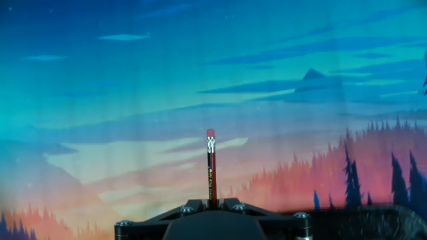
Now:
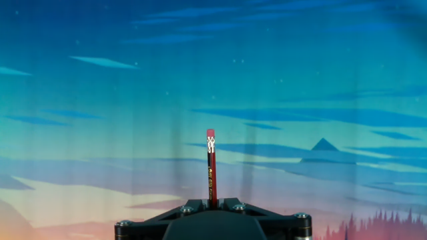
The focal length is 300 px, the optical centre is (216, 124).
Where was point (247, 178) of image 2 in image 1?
[253, 112]
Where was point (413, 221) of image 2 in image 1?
[402, 126]
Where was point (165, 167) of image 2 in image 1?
[184, 115]
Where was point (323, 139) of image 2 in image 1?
[310, 68]
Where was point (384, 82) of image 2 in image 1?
[353, 13]
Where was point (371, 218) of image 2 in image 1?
[364, 129]
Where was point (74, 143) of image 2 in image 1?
[106, 107]
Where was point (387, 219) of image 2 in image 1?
[379, 129]
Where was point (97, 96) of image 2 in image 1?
[119, 65]
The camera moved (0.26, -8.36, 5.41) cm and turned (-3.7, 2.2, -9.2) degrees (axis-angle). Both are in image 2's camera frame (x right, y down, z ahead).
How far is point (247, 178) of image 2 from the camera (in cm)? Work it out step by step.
In image 1: (253, 112)
Lens distortion: small
Without the rotation = (253, 112) rotated by (3.7, -2.2, 9.2) degrees = (245, 98)
Shift in y = 98 - 178 = -80 px
Pixels from centre = 98 - 124 = -26 px
Depth = (focal length * move down - pixels from centre * move ahead) / shift = (300 * (-8.36) - (-26) * 5.41) / (-80) = (-2508 - (-140.66)) / (-80) = -2367.34 / (-80) = 29.6 cm
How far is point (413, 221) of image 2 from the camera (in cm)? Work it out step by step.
In image 1: (402, 126)
Lens distortion: small
Without the rotation = (402, 126) rotated by (3.7, -2.2, 9.2) degrees = (385, 135)
Shift in y = 135 - 221 = -86 px
Pixels from centre = 135 - 124 = 11 px
Depth = (focal length * move down - pixels from centre * move ahead) / shift = (300 * (-8.36) - 11 * 5.41) / (-86) = (-2508 - 59.51) / (-86) = -2567.51 / (-86) = 29.9 cm
